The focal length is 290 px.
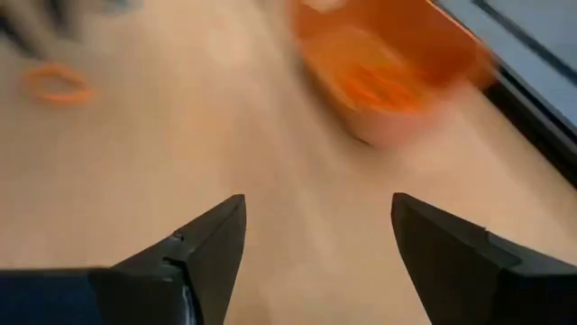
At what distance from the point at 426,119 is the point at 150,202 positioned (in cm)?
23.6

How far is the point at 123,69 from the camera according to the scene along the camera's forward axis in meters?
0.311

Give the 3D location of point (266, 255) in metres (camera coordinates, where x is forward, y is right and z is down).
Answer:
(0.219, -0.016, 0.070)

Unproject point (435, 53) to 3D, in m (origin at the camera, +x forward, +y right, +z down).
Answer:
(0.249, 0.125, -0.092)

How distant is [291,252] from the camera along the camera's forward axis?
8.60 inches

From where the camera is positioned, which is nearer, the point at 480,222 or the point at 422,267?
the point at 422,267

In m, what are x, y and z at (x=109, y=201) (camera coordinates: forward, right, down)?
(0.250, -0.153, 0.034)

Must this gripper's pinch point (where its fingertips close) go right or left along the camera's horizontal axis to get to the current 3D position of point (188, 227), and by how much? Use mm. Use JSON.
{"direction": "left", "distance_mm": 37}

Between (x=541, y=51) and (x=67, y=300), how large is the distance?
1905 mm

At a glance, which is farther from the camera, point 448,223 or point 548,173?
point 548,173

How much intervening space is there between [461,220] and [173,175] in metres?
0.232

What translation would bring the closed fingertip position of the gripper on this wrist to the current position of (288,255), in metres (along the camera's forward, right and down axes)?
(0.109, -0.011, 0.050)

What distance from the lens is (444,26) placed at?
230 mm

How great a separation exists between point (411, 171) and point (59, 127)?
1.089 feet

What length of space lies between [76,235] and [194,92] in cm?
16.2

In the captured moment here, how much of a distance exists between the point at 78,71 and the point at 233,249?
330mm

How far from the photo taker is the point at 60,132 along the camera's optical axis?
0.283 metres

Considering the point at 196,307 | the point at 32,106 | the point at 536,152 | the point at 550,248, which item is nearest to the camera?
the point at 196,307

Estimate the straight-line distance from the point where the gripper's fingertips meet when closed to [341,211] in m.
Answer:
0.127

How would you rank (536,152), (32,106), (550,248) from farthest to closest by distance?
1. (32,106)
2. (536,152)
3. (550,248)

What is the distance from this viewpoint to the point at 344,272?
20.9cm

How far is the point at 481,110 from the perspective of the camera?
26.4 centimetres

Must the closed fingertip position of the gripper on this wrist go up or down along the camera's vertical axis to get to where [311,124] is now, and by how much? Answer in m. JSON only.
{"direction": "up", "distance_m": 0.054}

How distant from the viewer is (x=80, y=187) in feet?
0.850

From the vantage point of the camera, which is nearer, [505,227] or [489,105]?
[505,227]

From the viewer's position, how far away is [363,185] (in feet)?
0.786

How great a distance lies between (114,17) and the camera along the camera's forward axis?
13.93 inches
